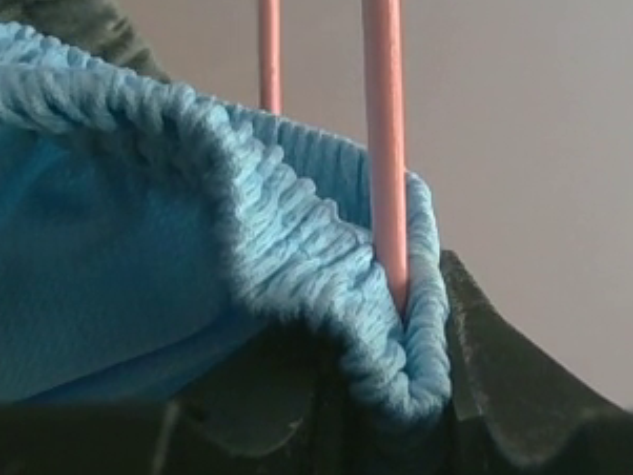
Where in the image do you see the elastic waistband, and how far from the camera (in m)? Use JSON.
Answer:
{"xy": [66, 104], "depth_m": 0.134}

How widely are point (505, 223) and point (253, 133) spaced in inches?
17.69

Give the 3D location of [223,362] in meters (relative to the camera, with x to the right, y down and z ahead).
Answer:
(-0.010, 0.014, 0.094)

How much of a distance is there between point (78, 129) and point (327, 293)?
0.185 ft

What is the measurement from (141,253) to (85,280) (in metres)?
0.014

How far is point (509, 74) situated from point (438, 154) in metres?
0.071

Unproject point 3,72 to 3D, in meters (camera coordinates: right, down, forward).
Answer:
(-0.051, -0.027, 0.138)

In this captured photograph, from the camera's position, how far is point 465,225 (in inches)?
22.09

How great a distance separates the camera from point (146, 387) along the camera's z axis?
0.498ft

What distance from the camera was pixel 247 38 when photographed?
0.488 meters

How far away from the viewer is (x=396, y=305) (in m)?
0.113

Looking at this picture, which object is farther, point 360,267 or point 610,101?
point 610,101

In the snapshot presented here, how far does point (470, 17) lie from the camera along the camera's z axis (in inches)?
18.66

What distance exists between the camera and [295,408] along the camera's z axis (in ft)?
0.258

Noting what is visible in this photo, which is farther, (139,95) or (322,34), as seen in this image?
(322,34)

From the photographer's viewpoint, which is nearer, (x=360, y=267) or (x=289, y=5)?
(x=360, y=267)

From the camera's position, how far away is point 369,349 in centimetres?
10.0

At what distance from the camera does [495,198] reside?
54.7 cm
